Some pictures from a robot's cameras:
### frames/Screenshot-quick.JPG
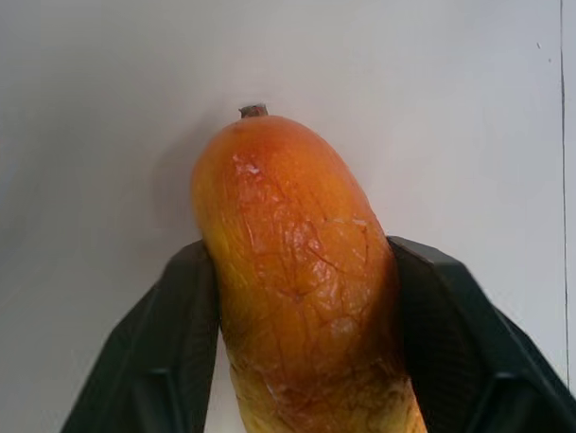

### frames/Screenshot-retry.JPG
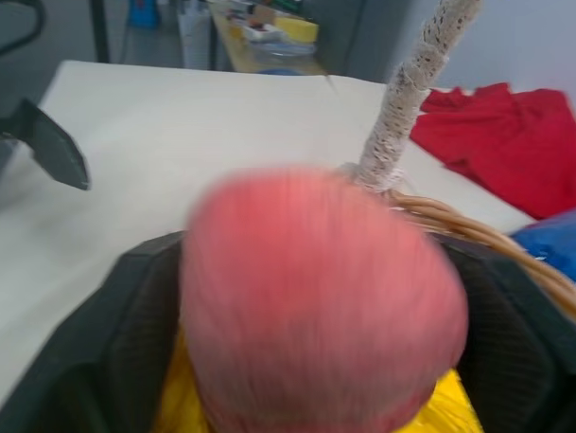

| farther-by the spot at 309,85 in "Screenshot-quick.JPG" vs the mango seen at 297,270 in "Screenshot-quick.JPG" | 50mm |
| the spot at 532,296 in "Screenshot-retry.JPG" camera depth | 66mm |
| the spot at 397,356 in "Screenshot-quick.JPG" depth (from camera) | 77mm |
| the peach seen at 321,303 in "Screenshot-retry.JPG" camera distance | 60mm |
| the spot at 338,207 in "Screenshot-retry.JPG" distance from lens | 70mm |
